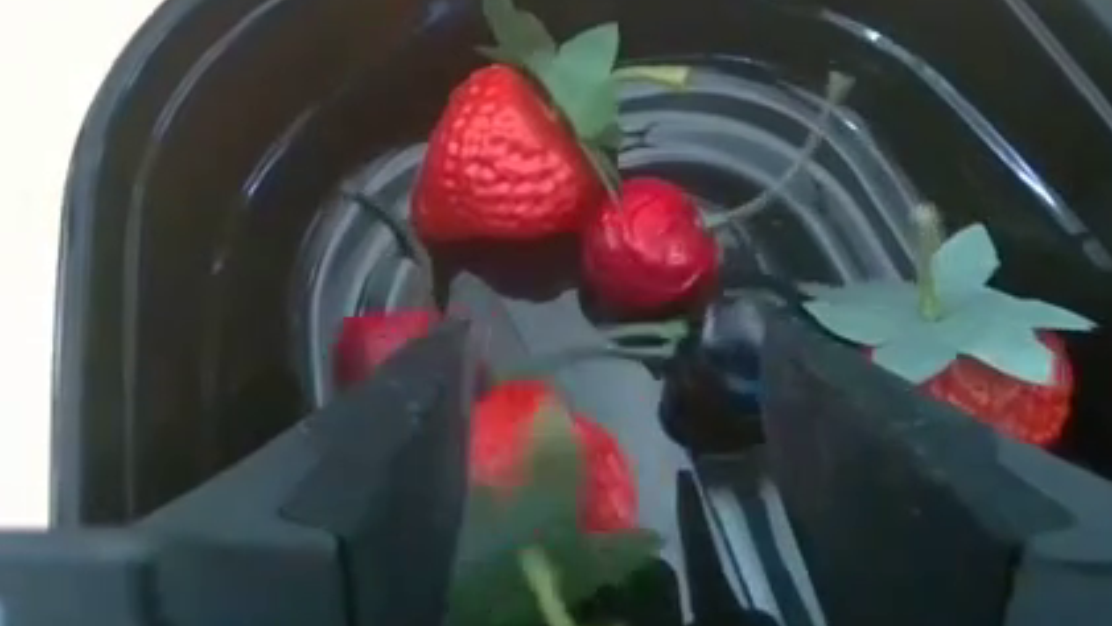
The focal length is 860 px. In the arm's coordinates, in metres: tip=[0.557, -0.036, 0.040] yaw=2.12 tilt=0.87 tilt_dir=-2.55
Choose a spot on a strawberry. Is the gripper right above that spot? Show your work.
Strawberry: pixel (542, 468)
Going straight down, the gripper lands at: (606, 450)
Gap right in the picture ≈ -0.010 m
Gap up in the picture ≈ -0.005 m
Picture right, in the arm's axes = (cos(yaw), sin(yaw)) = (cos(2.12), sin(2.12)) = (-0.522, 0.853)
Picture up, in the arm's axes = (-sin(yaw), cos(yaw)) = (-0.853, -0.522)
Move = gap right · picture right + gap up · picture up = -0.010 · (-0.522, 0.853) + (-0.005) · (-0.853, -0.522) = (0.009, -0.006) m
Goal = tip + move = (0.557, -0.036) + (0.009, -0.006) = (0.566, -0.042) m
Distance to move = √(0.009² + (-0.006)²) = 0.011 m
Lined up (within 0.02 m)? 0.011 < 0.02, so yes
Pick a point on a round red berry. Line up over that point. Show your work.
Round red berry: pixel (645, 252)
Going straight down, the gripper lands at: (606, 450)
Gap right in the picture ≈ 0.008 m
Gap up in the picture ≈ 0.030 m
Picture right, in the arm's axes = (cos(yaw), sin(yaw)) = (cos(2.12), sin(2.12)) = (-0.522, 0.853)
Picture up, in the arm's axes = (-sin(yaw), cos(yaw)) = (-0.853, -0.522)
Move = gap right · picture right + gap up · picture up = 0.008 · (-0.522, 0.853) + 0.030 · (-0.853, -0.522) = (-0.030, -0.009) m
Goal = tip + move = (0.557, -0.036) + (-0.030, -0.009) = (0.527, -0.045) m
Distance to move = √((-0.030)² + (-0.009)²) = 0.031 m
Lined up already (within 0.02 m)? 0.031 ≥ 0.02, so no
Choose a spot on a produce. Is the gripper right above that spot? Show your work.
Produce: pixel (495, 162)
Going straight down, the gripper lands at: (606, 450)
Gap right in the picture ≈ -0.018 m
Gap up in the picture ≈ 0.044 m
Picture right, in the arm's axes = (cos(yaw), sin(yaw)) = (cos(2.12), sin(2.12)) = (-0.522, 0.853)
Picture up, in the arm's axes = (-sin(yaw), cos(yaw)) = (-0.853, -0.522)
Move = gap right · picture right + gap up · picture up = -0.018 · (-0.522, 0.853) + 0.044 · (-0.853, -0.522) = (-0.028, -0.038) m
Goal = tip + move = (0.557, -0.036) + (-0.028, -0.038) = (0.529, -0.074) m
Distance to move = √((-0.028)² + (-0.038)²) = 0.047 m
Lined up (within 0.02 m)? 0.047 ≥ 0.02, so no
